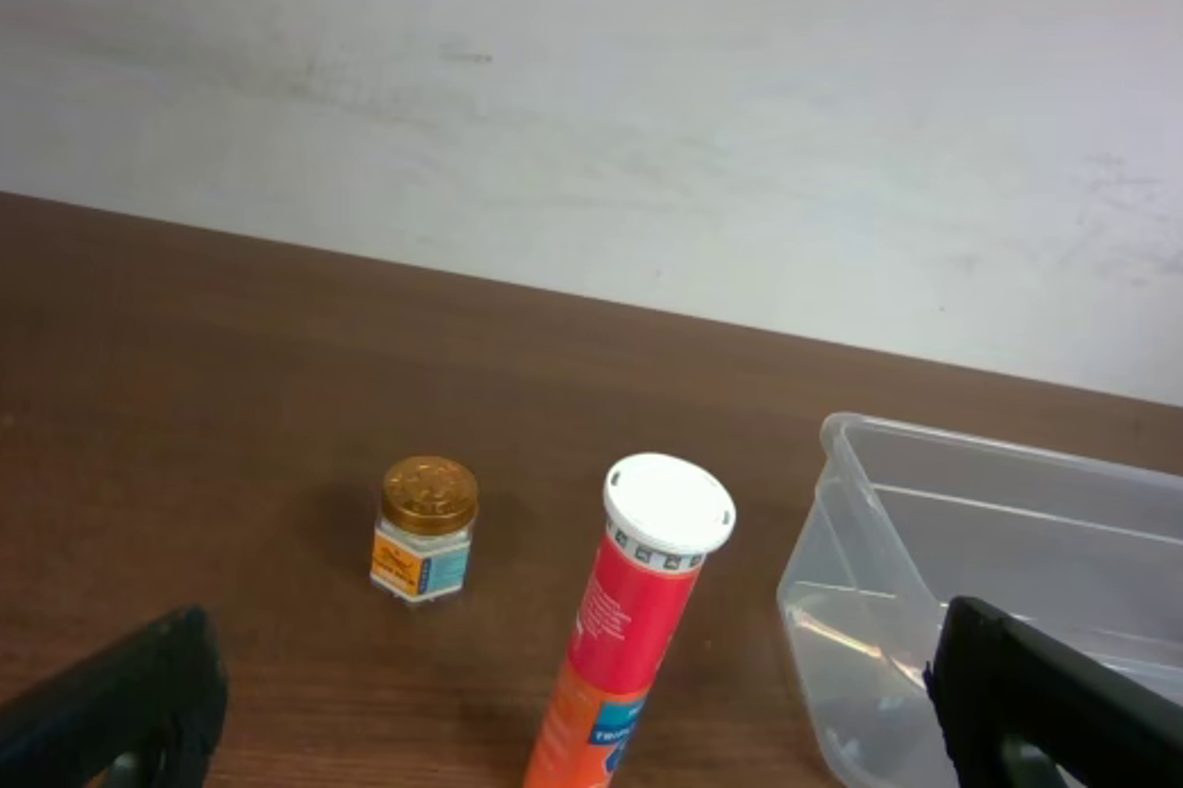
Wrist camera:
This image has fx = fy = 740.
Distance of the white cap from the lens?
A. 181 mm
B. 305 mm
A

What is the longest dimension of the small gold-lidded jar?
A. 219 mm
B. 62 mm
C. 33 mm
D. 116 mm
B

From this photo, how wide is the white cap?
A. 21 mm
B. 50 mm
C. 33 mm
C

Is the small gold-lidded jar small enough across to fit a 53 mm opening?
A. Yes
B. No
A

Camera distance of the small gold-lidded jar?
A. 147 mm
B. 1249 mm
C. 300 mm
D. 613 mm
C

